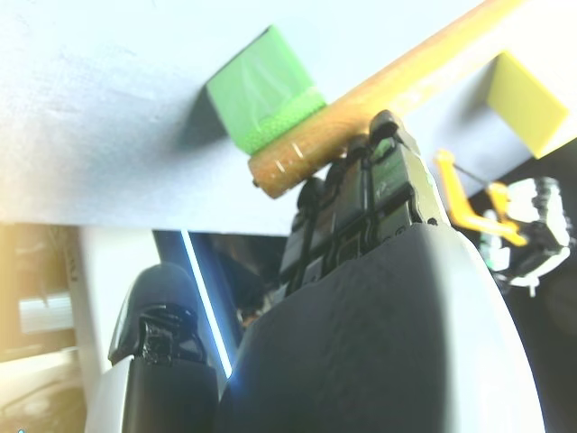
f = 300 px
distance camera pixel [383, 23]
20.7 centimetres.
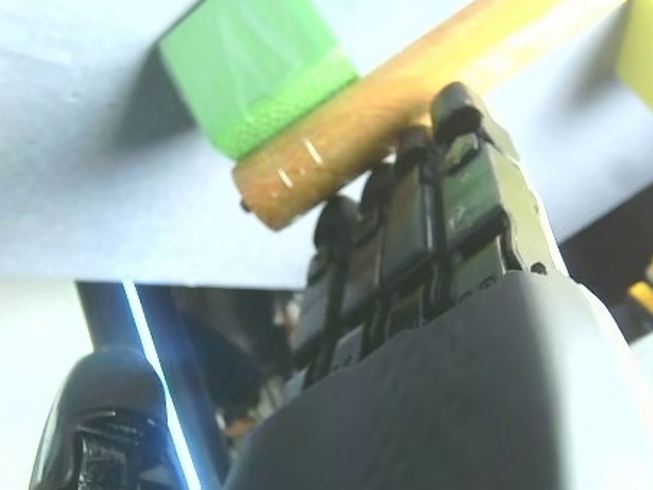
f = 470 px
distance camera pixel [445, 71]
13.7 centimetres.
